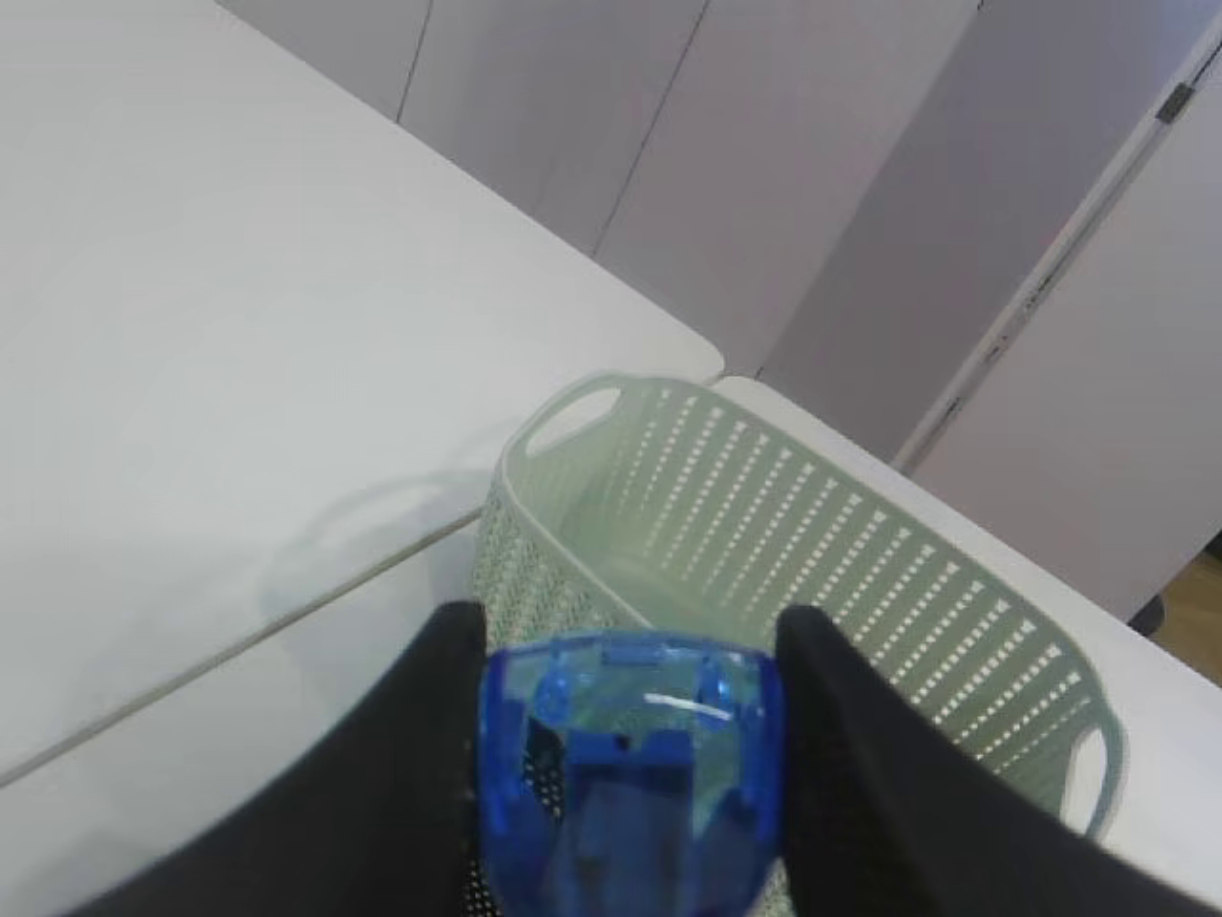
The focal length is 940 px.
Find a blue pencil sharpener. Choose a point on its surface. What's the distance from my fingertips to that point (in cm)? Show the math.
Where the fingertips would meet: pixel (630, 675), depth ≈ 12.0 cm
Blue pencil sharpener: pixel (631, 746), depth ≈ 10.2 cm
Ahead = object depth - fingertip depth = 10.2 - 12.0 = -1.8 cm
Right of the fingertips ≈ 0.0 cm
Down from the fingertips ≈ 0.3 cm
Total distance = √(ahead² + right² + down²) = √((-1.8)² + 0.0² + 0.3²) = 1.8 cm
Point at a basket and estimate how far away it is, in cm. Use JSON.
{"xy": [652, 505], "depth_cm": 42.3}
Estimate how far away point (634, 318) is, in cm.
66.0
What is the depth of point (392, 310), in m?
0.537
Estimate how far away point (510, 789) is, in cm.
10.3
